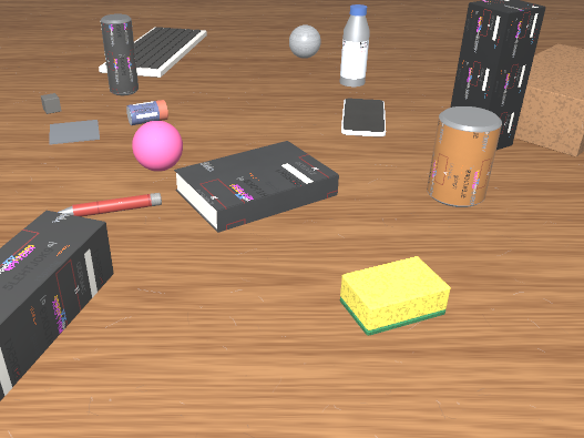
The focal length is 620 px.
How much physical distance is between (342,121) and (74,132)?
0.430 metres

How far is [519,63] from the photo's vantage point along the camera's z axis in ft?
2.910

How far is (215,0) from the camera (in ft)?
5.791

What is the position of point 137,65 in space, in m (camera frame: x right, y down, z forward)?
(-0.303, -0.301, 1.208)

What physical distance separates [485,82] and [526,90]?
101 millimetres

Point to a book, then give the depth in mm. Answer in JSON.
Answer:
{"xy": [255, 184], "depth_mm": 778}

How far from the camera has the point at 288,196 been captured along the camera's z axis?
775mm

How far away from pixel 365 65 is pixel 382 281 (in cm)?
65.7

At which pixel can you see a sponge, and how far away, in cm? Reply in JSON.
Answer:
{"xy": [393, 295], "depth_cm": 59.2}

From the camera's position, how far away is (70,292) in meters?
0.582

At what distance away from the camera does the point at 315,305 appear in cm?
62.9

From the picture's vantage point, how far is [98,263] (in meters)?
0.624

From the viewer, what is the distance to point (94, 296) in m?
0.628

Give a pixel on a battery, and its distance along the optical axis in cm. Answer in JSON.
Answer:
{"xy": [147, 112], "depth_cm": 99.1}

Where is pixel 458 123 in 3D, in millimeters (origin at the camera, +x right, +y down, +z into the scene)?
(197, -113, 755)

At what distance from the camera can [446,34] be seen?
4.894ft

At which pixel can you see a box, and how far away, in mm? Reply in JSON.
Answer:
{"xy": [579, 97], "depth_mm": 914}
